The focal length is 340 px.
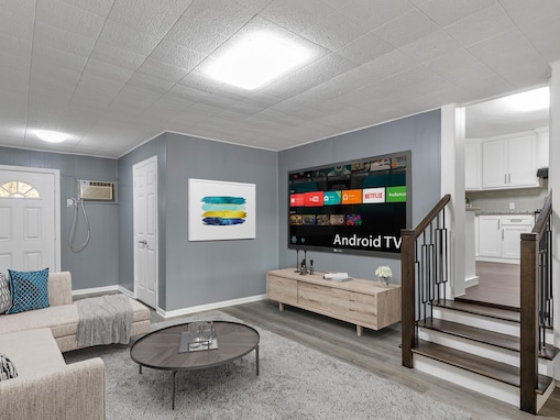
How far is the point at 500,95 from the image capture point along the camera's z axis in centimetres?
312

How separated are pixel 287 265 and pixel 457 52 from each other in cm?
395

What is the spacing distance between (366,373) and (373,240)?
181cm

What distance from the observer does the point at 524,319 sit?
222 cm

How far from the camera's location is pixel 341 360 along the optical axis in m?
3.07

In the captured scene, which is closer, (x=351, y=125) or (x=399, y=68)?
(x=399, y=68)

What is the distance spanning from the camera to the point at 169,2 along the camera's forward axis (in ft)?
6.24

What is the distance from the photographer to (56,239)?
5.88 meters

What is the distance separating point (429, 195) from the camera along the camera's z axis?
3643 millimetres

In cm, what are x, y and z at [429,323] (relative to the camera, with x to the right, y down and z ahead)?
(143, 109, 313)

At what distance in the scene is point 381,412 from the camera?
2.19 m

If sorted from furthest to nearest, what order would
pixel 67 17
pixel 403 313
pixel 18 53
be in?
pixel 403 313, pixel 18 53, pixel 67 17

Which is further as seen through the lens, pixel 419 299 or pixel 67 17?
pixel 419 299

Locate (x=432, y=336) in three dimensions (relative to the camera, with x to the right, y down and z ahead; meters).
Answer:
(1.43, 1.19, 3.06)

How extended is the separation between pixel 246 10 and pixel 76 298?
573 centimetres

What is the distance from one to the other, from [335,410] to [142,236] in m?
4.14

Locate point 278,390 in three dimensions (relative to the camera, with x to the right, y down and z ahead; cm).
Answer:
(0, 136, 251)

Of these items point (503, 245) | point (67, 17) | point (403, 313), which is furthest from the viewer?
point (503, 245)

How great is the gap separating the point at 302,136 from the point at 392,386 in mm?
3389

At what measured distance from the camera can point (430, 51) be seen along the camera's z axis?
7.75 ft

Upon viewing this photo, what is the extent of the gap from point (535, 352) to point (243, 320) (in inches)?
123

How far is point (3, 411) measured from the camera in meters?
1.30
